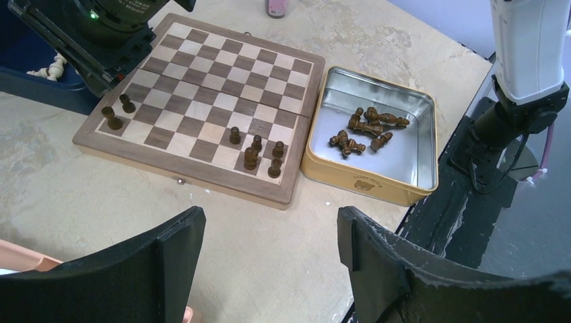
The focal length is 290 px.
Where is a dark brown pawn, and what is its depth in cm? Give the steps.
Location: (114, 121)
Endpoints: (103, 108), (118, 129)
Span in pixels = sqrt((118 - 103)^2 + (129 - 108)^2) = 26 px
Actual span ≈ 3.3 cm
Depth = focal length * actual span / span in pixels = 290 * 3.3 / 26 = 36.8 cm
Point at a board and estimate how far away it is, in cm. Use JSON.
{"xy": [219, 80], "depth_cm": 44.7}
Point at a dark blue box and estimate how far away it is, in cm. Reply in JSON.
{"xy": [26, 53], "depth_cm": 43.7}
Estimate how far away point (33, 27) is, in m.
0.26
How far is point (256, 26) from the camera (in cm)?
56.1
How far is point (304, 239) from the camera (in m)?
0.38
